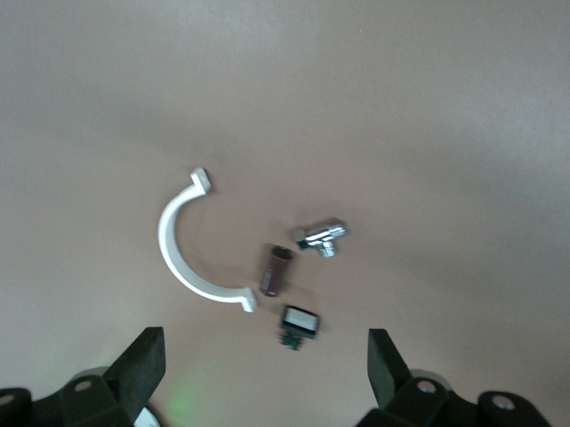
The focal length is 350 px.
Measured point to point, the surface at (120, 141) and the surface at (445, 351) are 51 centimeters apart.
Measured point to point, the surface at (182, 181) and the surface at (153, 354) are 33 centimeters apart.
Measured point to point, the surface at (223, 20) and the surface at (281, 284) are 32 centimeters apart.
